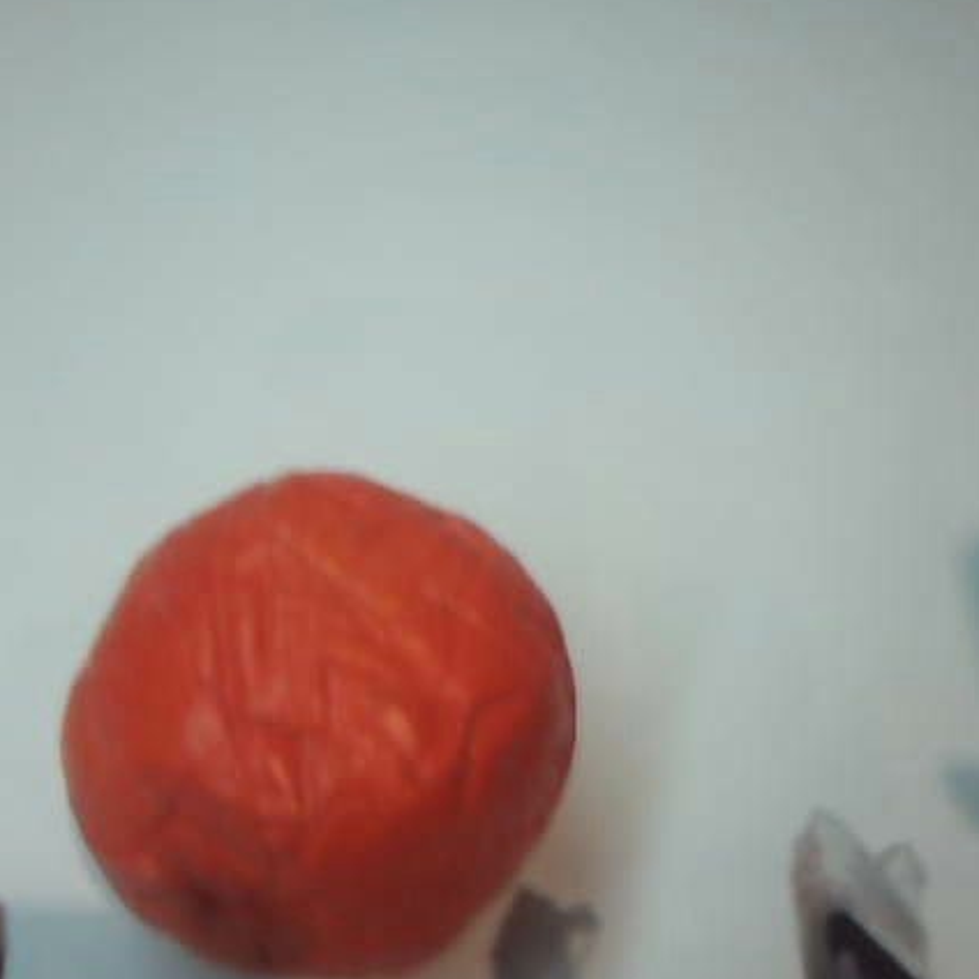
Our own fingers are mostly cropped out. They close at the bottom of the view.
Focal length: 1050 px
The gap between the jaw tips and the orange-red fruit at pixel 319,716 is about four centimetres.
